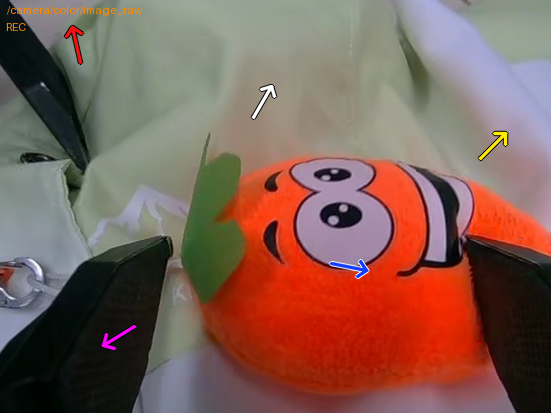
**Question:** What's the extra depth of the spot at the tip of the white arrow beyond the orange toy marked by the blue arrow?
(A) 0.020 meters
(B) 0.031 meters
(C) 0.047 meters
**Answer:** C

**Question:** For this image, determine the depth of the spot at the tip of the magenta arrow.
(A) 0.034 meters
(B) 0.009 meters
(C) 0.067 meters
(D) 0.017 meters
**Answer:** C

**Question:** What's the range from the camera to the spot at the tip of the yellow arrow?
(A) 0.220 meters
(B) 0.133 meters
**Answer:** B

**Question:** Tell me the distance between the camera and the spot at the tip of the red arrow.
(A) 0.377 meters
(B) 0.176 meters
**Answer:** B

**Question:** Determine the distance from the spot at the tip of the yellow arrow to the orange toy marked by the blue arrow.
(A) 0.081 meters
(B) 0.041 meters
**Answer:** A

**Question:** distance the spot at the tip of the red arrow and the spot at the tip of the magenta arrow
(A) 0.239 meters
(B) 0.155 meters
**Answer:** B

